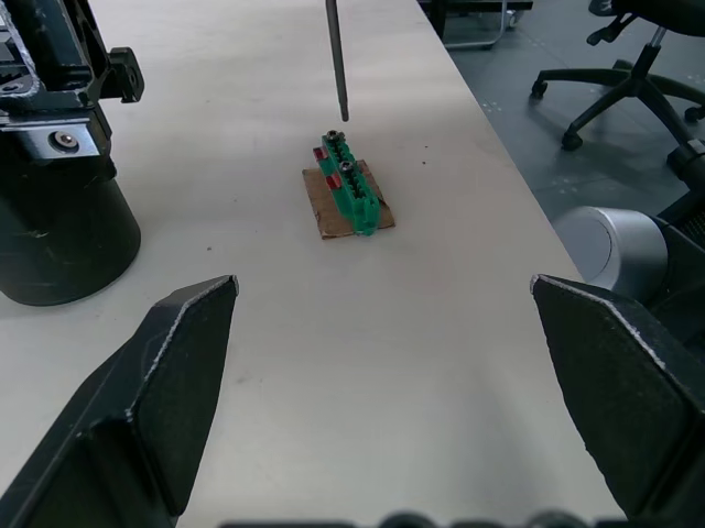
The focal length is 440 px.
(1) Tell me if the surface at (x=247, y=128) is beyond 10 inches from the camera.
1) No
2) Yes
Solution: 1
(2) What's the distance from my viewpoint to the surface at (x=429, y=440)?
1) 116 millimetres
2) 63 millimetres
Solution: 1
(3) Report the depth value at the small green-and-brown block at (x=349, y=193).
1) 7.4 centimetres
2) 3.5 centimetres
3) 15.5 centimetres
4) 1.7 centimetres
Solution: 3
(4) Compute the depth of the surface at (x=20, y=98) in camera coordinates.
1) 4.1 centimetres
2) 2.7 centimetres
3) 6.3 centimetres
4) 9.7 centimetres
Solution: 4
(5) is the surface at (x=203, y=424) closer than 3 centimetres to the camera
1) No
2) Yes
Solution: 1
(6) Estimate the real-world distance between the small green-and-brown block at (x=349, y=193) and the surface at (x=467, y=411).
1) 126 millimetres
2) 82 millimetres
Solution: 2
